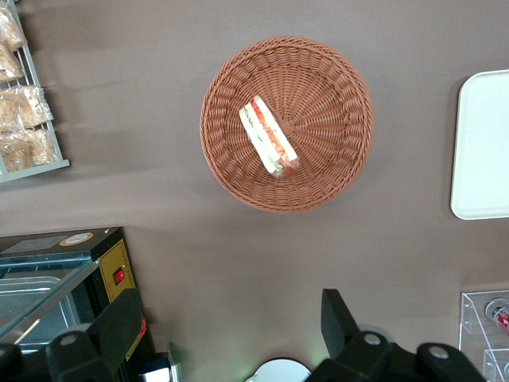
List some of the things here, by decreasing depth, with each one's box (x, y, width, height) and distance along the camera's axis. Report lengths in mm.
clear acrylic box: [460, 290, 49, 92]; 662 mm
white tray: [451, 70, 58, 150]; 573 mm
wrapped bread: [0, 133, 33, 39]; 560 mm
gray wire rack: [0, 0, 70, 183]; 554 mm
wrapped bread: [0, 85, 53, 43]; 553 mm
brown wicker basket: [200, 37, 173, 175]; 543 mm

